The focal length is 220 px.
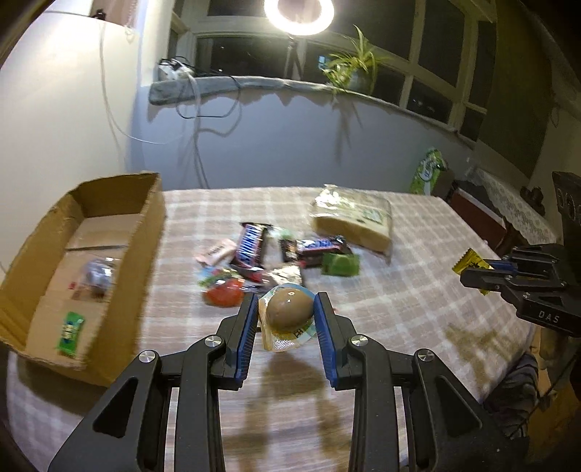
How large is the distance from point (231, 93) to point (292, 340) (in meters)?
0.696

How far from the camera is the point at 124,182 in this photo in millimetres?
245

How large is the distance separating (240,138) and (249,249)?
0.565 meters

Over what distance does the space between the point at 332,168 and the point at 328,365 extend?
32.08 inches

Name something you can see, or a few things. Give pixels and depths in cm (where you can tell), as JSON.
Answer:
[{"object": "open cardboard box", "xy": [90, 254]}, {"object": "bagged bread loaf", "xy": [354, 221], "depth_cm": 27.5}, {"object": "packaged brown egg", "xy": [289, 309], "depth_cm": 11.4}, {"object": "red round snack", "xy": [223, 294], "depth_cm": 19.1}, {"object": "green packet", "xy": [69, 332]}]

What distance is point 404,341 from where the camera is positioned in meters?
0.180

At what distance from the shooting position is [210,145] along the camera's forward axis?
2.151ft

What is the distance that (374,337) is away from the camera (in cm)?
18.3

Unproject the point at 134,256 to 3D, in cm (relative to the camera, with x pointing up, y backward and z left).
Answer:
(-1.3, -16.3, 13.3)

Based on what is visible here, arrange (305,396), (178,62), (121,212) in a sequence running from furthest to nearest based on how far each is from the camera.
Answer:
(178,62) > (121,212) > (305,396)

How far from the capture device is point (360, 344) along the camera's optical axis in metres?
0.074

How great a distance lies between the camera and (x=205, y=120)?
0.597 m

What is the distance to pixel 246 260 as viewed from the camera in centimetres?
22.5

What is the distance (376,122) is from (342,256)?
28.25 inches

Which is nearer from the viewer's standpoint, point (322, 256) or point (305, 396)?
point (305, 396)

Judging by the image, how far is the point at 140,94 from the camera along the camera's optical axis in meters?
0.470

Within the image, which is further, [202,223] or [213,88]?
[213,88]

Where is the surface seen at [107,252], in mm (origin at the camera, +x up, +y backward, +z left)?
(-13, -208, 219)
